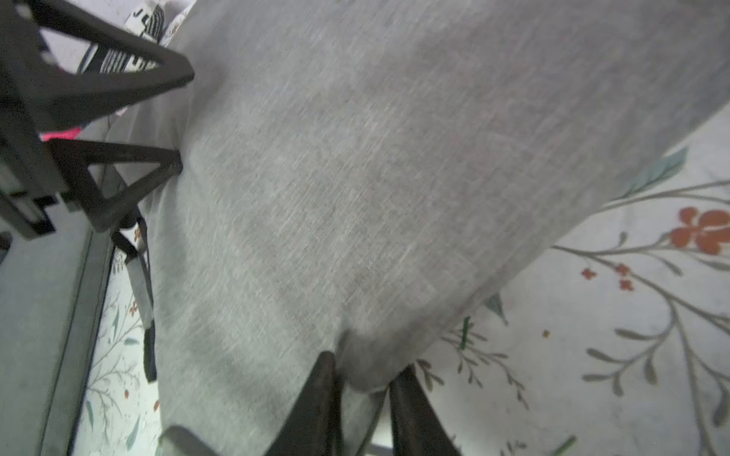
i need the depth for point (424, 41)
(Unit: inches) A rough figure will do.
Point (424, 41) sits about 4 inches away.

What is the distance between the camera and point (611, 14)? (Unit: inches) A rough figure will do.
The camera is 3 inches from point (611, 14).

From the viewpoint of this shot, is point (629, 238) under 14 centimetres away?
Yes.

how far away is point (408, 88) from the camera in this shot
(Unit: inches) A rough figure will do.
4 inches from the camera.

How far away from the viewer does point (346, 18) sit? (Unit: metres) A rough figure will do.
The depth is 0.13 metres.

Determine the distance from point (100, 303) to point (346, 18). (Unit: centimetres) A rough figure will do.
They're about 36 centimetres apart.

